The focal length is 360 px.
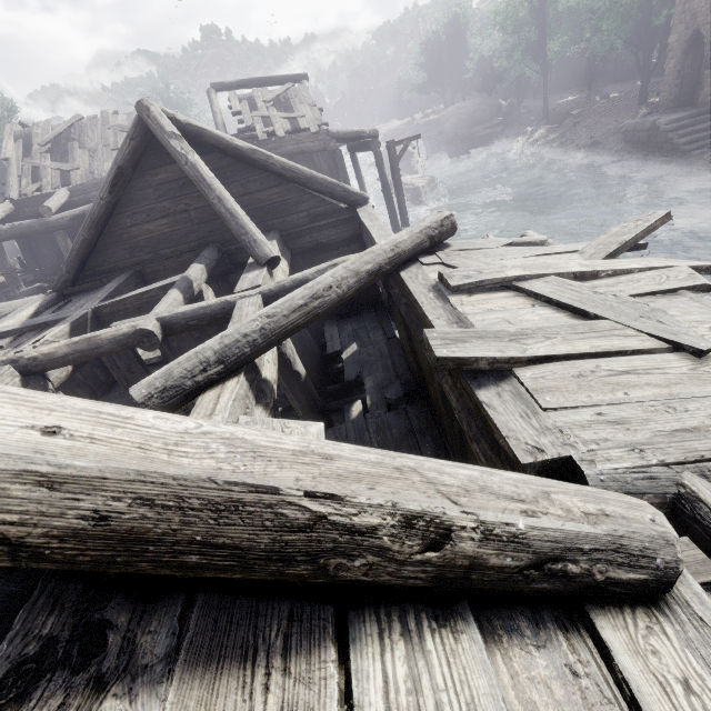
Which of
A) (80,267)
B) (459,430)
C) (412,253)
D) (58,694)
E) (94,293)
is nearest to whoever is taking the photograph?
(58,694)

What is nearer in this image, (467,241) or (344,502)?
(344,502)

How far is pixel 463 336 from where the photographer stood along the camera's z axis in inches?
118

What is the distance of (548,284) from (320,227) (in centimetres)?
700

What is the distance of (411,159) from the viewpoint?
128 feet

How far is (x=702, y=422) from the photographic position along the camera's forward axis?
2207 millimetres

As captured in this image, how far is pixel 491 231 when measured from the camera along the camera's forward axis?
2102 centimetres

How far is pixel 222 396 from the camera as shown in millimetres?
3500

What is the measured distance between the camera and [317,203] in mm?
9188

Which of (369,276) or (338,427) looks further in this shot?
(338,427)

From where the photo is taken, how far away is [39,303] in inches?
347

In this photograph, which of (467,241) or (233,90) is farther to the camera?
(233,90)

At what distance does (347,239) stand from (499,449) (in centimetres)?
837

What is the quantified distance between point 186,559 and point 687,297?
4878mm

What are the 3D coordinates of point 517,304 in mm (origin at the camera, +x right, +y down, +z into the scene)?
(1692, -529, 3721)

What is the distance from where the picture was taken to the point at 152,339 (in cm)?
560

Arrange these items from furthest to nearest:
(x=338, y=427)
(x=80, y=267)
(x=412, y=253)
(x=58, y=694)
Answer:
(x=80, y=267)
(x=338, y=427)
(x=412, y=253)
(x=58, y=694)

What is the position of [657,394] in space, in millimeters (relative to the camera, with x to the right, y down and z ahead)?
(2055, 269, 2422)

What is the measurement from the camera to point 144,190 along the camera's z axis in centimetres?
869

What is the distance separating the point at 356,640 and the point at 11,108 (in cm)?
4079

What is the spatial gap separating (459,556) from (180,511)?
861 millimetres

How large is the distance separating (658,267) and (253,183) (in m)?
8.30

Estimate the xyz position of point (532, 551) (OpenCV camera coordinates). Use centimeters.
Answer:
(62, 68, 124)
